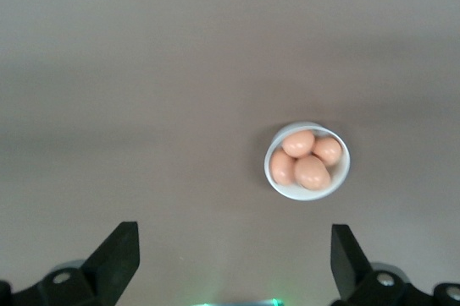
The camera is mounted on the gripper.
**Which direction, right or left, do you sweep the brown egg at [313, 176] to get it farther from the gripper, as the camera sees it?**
right

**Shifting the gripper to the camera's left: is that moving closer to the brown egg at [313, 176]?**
no

